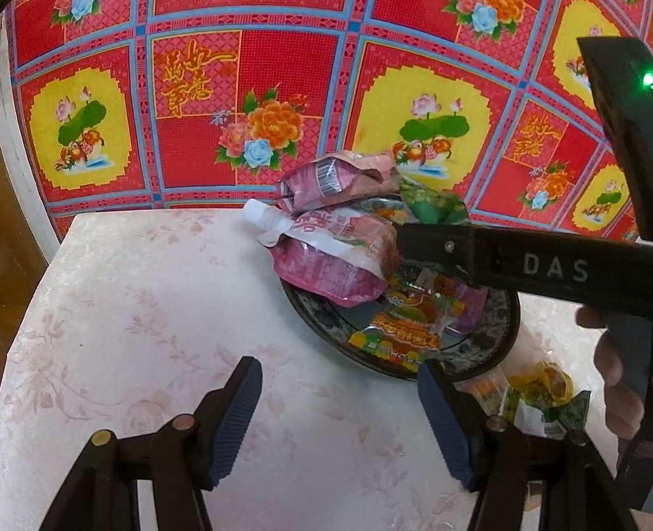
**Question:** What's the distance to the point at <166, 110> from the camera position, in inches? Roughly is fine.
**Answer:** 7 inches.

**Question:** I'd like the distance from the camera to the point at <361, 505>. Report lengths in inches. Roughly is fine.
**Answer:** 4 inches.

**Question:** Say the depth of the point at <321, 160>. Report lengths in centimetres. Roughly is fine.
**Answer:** 17 centimetres.

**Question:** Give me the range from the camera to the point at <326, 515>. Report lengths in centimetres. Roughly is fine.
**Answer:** 10 centimetres.

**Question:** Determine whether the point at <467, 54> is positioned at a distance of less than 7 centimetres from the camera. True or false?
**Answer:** False.

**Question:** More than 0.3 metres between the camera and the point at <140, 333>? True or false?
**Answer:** False.

